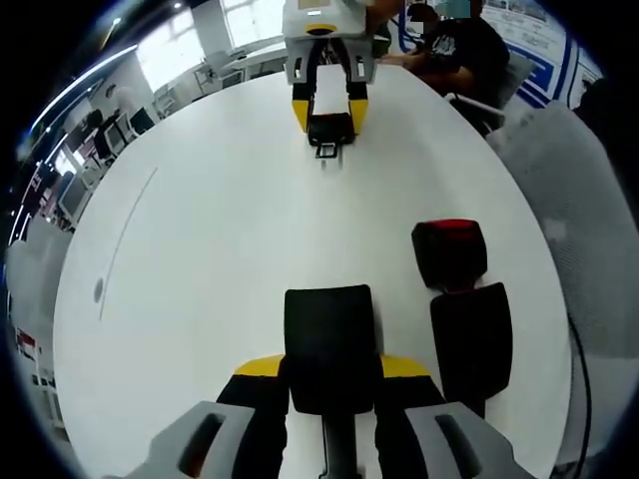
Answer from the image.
Prompt: Need depth of the spot at x=366, y=75 from the camera. I need it in cm.
Response: 16.4 cm

Prompt: Which one's further back, the spot at x=173, y=186 or the spot at x=286, y=229?
Response: The spot at x=173, y=186

Prompt: How far is the spot at x=208, y=255 to the spot at x=420, y=243? I need it in cm.
Response: 17.6 cm

Prompt: how far away is the spot at x=208, y=255 from the camera in this shot
I need it in cm.
Response: 17.1 cm

Prompt: Which sits in front relative to the camera, the spot at x=420, y=243 or the spot at x=387, y=210?
Response: The spot at x=420, y=243

Prompt: How far is the spot at x=269, y=270 from where the picture was taken? I need it in cm.
Response: 16.0 cm

